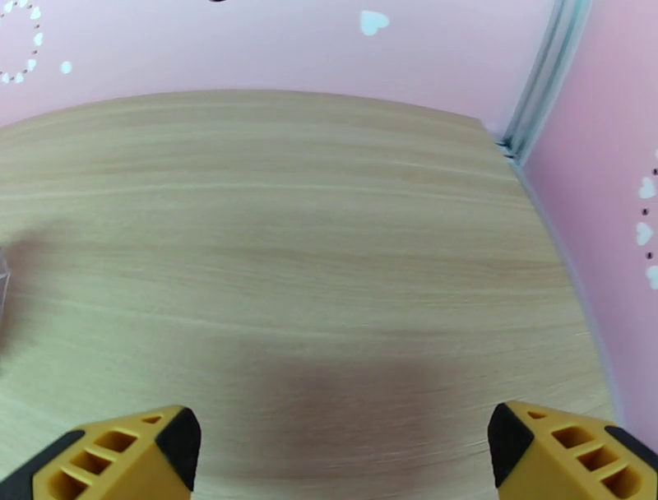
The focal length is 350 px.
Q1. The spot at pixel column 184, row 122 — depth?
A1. About 330 mm.

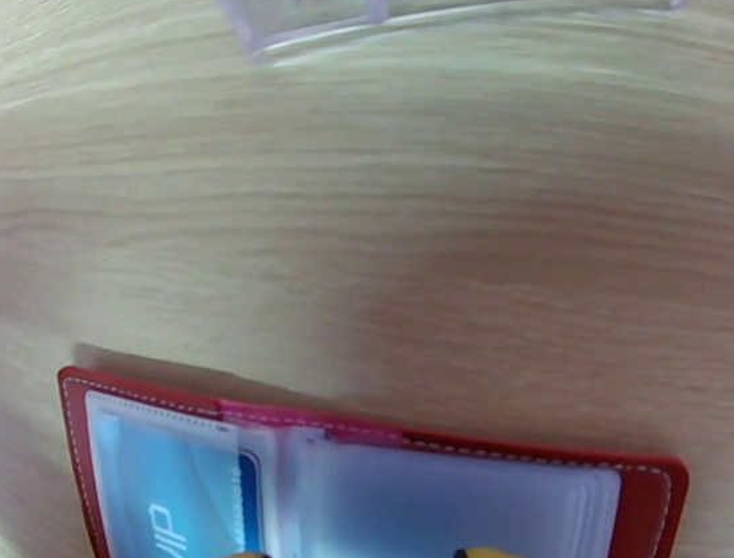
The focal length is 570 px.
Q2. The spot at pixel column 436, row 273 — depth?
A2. About 108 mm.

